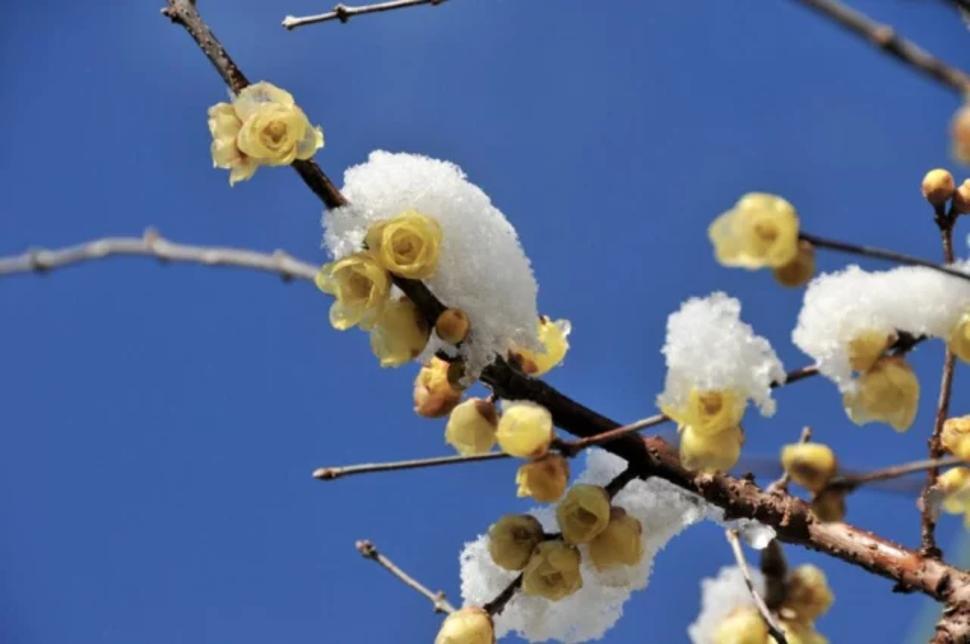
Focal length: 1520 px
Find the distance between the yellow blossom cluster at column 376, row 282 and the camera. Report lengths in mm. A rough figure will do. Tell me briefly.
That's 364 millimeters.
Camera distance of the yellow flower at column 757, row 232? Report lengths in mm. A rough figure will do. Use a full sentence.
The yellow flower at column 757, row 232 sits about 313 millimeters away.
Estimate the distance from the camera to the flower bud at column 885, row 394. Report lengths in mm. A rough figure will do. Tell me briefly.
345 millimeters from the camera.
